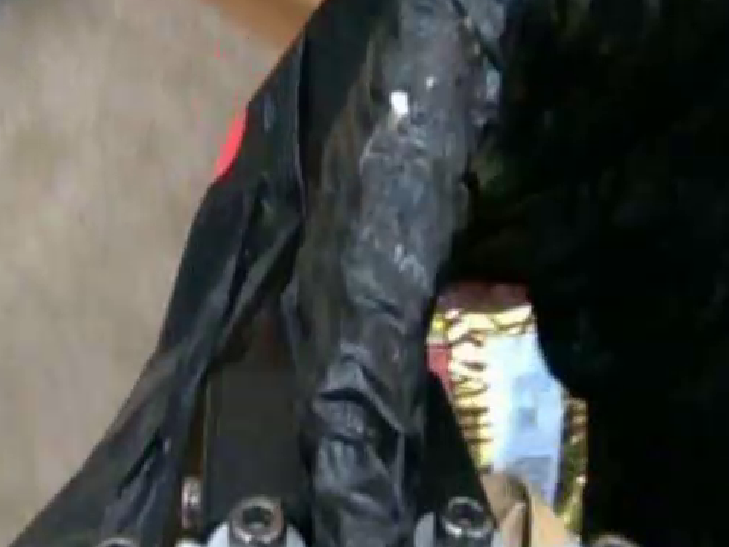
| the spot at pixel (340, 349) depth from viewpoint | 10.0 centimeters. |
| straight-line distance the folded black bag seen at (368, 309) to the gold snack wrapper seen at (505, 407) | 15.4 centimeters. |
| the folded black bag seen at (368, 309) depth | 10.2 centimeters. |
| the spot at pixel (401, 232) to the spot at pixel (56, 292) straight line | 51.2 centimeters. |
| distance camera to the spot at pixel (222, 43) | 73.1 centimeters. |
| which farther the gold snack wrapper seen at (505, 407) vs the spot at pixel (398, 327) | The gold snack wrapper seen at (505, 407). |
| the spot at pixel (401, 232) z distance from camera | 10.7 centimeters. |
